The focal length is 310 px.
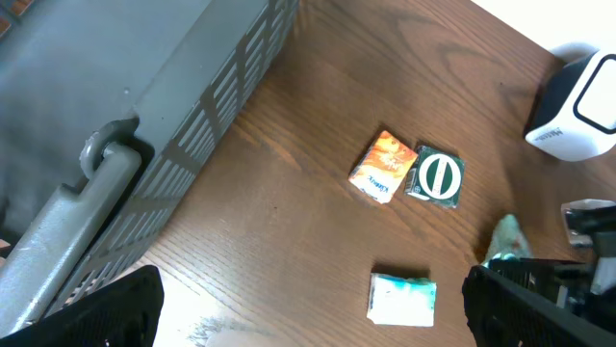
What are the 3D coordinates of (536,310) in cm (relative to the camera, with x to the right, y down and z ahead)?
(4.8, 2.9, 6.6)

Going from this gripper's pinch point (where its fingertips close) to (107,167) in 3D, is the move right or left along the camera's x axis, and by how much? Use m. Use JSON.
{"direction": "left", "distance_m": 0.096}

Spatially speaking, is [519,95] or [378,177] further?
[519,95]

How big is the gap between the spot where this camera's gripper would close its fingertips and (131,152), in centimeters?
11.4

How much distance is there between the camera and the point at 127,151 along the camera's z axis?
0.153 metres

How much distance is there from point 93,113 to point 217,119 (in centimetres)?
19.8

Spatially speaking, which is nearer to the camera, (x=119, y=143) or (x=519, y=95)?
(x=119, y=143)

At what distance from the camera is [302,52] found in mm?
406

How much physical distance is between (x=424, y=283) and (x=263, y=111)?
0.923 feet

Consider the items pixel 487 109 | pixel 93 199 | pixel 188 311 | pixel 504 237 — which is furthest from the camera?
pixel 487 109

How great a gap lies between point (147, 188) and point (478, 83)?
44.6cm

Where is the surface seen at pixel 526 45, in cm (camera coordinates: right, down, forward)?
(32.7, -19.4, 46.7)

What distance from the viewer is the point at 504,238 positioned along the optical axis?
40.7 centimetres

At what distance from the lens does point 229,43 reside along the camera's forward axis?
0.599 feet

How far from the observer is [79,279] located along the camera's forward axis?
0.170 metres

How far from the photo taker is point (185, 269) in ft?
1.147

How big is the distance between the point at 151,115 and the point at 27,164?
0.274 meters

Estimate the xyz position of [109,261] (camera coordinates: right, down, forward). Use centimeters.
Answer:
(-13.7, 5.9, 21.0)

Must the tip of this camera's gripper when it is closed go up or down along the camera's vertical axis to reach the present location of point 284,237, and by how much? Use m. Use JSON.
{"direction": "down", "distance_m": 0.041}

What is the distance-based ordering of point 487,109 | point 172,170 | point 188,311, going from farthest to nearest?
point 487,109 → point 188,311 → point 172,170

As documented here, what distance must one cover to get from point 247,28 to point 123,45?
0.874 feet

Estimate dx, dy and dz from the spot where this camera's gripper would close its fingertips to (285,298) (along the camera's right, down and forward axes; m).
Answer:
(-0.029, 0.111, 0.268)

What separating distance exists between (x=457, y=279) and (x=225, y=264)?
29.2 cm

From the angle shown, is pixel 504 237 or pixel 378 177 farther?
pixel 504 237

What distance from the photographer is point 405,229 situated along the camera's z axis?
15.68 inches

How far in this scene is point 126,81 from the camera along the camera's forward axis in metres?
0.361

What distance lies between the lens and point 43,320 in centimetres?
6.5
